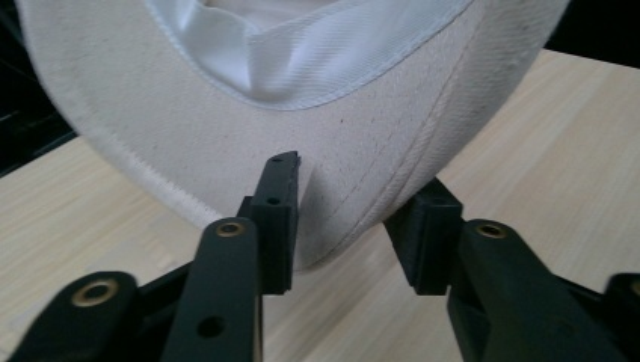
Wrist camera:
In this image, is the cap at (227,136) over 3.2 inches away from the camera? True or false?
True.
What's the distance from my viewpoint to the spot at (47,183)?
Approx. 13.4 inches.
farther from camera: the spot at (590,151) or the spot at (216,260)?
The spot at (590,151).
Depth order question: does the spot at (104,248) come after the spot at (420,38) going away from the camera? True or false?
True.
Measure the cap at (227,136) to the spot at (47,183), straight line.
Approx. 11.6 inches.
What depth does the camera see the spot at (141,264) at?
Approx. 9.9 inches.
